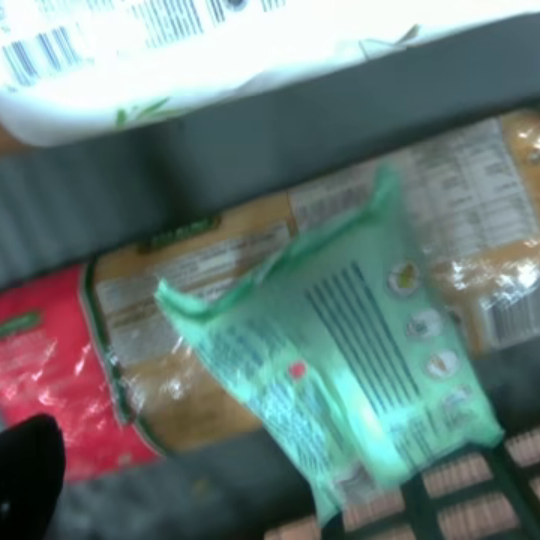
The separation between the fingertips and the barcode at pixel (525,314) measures 12 centimeters.
